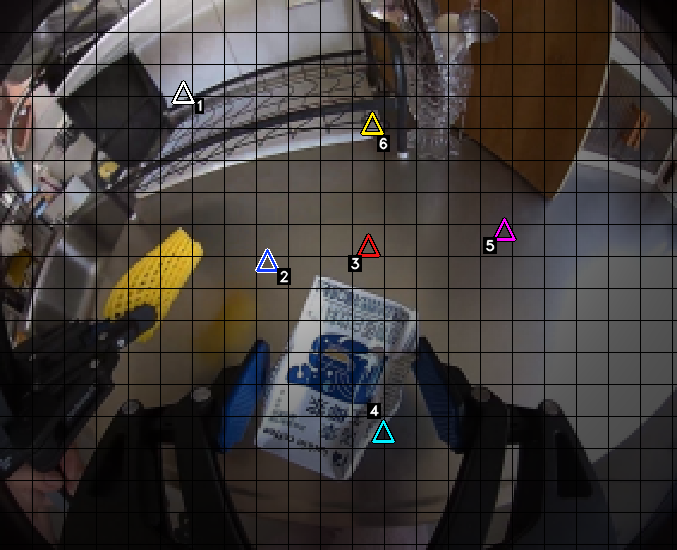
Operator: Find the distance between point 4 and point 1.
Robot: 0.611 meters
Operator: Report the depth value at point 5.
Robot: 0.201 meters
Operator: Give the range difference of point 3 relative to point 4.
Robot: 0.068 meters
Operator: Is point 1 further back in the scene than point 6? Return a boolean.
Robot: True
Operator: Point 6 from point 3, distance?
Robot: 0.150 meters
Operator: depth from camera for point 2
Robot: 0.224 meters
